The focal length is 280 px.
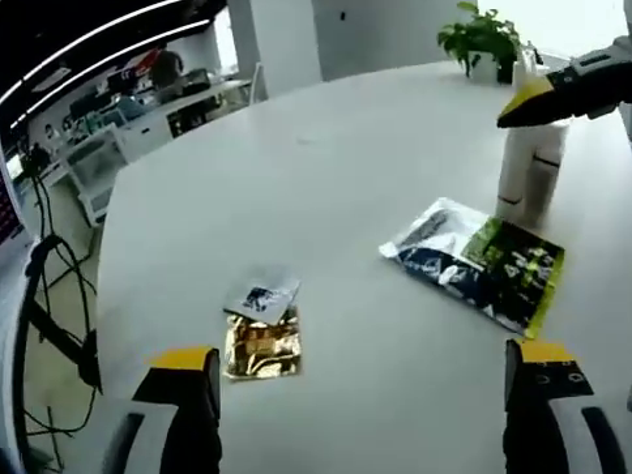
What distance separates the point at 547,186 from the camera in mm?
191

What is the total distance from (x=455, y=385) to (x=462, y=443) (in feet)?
0.140

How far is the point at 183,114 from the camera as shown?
2681mm

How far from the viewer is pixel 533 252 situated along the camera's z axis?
0.204 m

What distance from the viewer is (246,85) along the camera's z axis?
83.49 inches

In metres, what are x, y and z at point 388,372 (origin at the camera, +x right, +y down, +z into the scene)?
(0.046, 0.095, 0.170)

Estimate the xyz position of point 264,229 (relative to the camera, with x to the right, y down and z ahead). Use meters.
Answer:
(-0.062, -0.009, 0.327)

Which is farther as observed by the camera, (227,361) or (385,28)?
(385,28)

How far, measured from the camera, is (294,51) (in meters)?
2.430

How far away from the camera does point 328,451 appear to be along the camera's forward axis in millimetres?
137

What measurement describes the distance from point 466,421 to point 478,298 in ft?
0.333

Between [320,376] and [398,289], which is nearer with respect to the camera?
[320,376]

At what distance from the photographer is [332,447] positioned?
138 millimetres

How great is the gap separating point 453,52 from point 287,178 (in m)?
0.983

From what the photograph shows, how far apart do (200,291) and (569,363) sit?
0.296 m

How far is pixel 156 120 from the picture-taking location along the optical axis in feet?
5.702

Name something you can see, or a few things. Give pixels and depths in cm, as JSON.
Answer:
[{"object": "white table", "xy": [357, 166], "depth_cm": 40.1}, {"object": "potted plant", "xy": [483, 38], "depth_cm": 68.7}]
